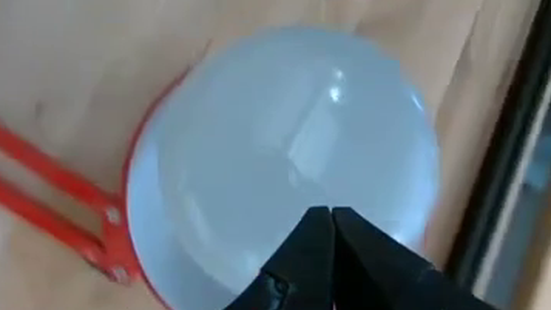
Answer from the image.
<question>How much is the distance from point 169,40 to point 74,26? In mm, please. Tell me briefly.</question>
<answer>A straight line from point 169,40 to point 74,26 would be 55 mm long.</answer>
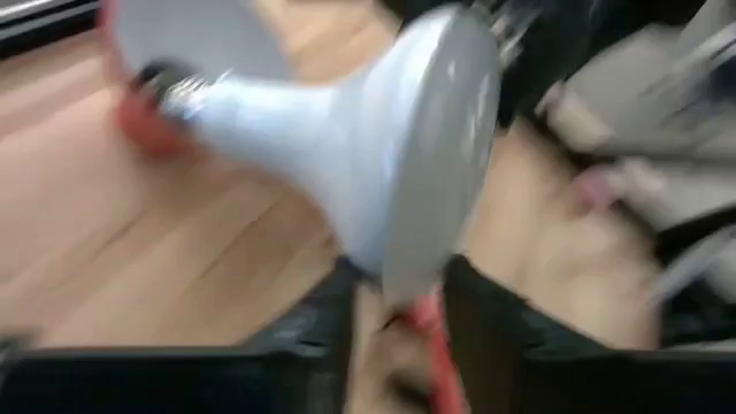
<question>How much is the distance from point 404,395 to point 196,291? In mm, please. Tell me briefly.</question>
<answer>A straight line from point 404,395 to point 196,291 would be 204 mm long.</answer>
